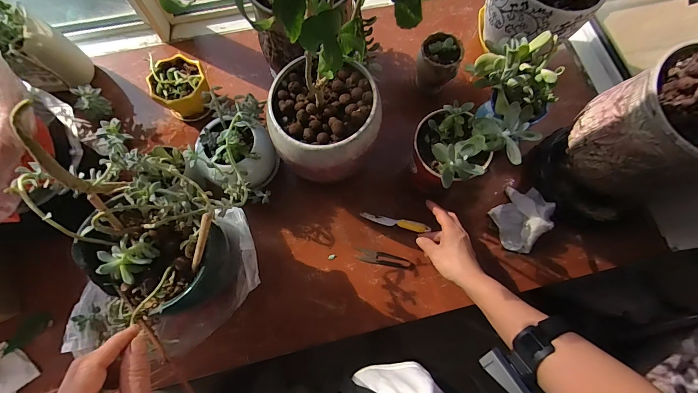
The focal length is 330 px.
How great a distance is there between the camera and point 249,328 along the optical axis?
21.57 inches

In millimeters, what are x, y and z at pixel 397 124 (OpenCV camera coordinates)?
(98, -146, 661)

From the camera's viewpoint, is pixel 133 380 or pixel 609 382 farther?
pixel 609 382

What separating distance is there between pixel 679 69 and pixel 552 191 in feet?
0.816

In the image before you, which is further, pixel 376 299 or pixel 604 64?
pixel 604 64

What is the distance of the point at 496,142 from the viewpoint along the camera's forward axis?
1.529 feet

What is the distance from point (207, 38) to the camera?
0.708m

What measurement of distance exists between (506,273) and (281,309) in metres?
0.409

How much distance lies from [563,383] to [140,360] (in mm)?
416

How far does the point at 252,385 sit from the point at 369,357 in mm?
385

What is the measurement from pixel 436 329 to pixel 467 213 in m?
0.471

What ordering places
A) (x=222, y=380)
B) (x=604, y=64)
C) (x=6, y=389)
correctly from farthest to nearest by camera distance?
(x=222, y=380), (x=604, y=64), (x=6, y=389)

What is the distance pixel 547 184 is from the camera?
0.613 metres

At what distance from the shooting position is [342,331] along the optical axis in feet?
1.861

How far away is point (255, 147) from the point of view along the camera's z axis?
0.534 meters

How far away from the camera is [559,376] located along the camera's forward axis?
0.352 meters

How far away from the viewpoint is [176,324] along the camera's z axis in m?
0.500

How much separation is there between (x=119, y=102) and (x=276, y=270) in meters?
0.523

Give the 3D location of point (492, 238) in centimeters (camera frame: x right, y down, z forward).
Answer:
(26.6, 7.7, 60.5)

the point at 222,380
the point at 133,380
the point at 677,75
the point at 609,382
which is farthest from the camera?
the point at 222,380

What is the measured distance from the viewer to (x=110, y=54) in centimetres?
70.3

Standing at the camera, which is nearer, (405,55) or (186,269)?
(186,269)

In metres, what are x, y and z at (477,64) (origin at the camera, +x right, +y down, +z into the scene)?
(0.199, -0.204, 0.503)
